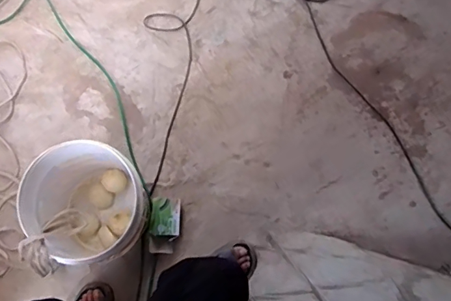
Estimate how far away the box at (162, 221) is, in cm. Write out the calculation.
Endpoints: (166, 197), (163, 253)
Real span ~ 17.3 cm
Span in the image = sqrt((166 - 163)**2 + (253 - 197)**2) = 56 px
Focal length ~ 460 px
Distance = focal length * real span / span in the image = 460 * 17.3 / 56 = 142.1 cm
